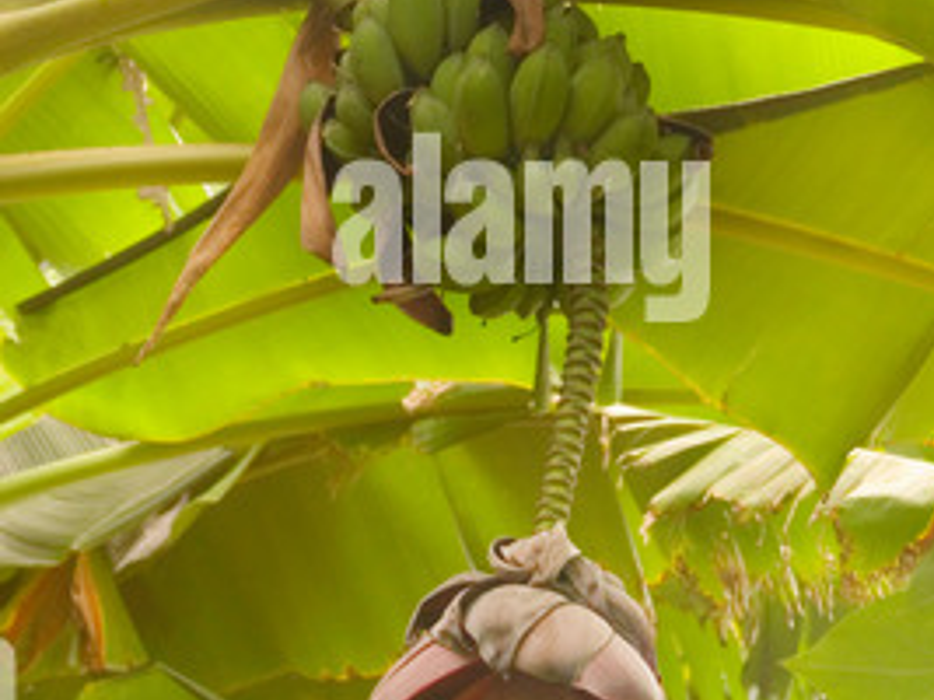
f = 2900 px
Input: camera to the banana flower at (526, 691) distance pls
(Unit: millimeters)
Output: About 1914 mm
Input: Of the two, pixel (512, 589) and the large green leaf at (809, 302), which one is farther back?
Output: The large green leaf at (809, 302)
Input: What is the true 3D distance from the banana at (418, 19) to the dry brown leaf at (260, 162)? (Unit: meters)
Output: About 0.156 m
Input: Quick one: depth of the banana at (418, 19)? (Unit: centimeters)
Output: About 212.0 cm
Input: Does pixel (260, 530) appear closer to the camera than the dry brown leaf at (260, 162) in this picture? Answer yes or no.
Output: No
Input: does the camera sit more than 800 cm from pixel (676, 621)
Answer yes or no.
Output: No
